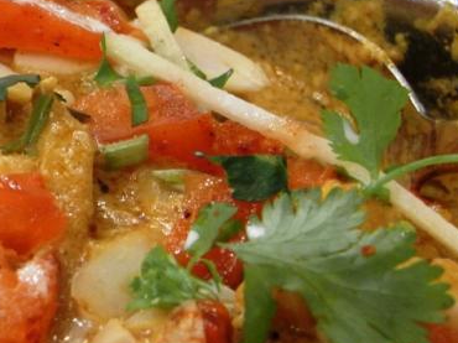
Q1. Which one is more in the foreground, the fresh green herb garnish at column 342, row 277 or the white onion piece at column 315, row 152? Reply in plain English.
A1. The fresh green herb garnish is nearer.

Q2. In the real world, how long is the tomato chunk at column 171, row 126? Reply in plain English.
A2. close to 0.030 meters

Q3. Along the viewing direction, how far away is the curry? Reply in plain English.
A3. 0.236 meters, roughly.

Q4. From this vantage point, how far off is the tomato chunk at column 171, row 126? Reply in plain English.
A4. It's about 0.249 meters away.

